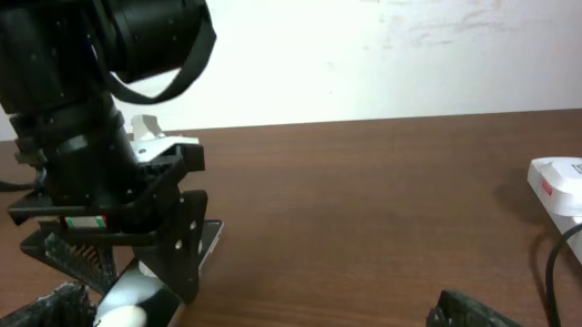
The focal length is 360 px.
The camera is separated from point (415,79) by 22.5 in.
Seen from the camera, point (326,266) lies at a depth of 13.1 in.
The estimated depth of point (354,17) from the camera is 21.4 in.
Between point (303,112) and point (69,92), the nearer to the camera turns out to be point (69,92).
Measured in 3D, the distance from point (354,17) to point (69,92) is 17.9 in.
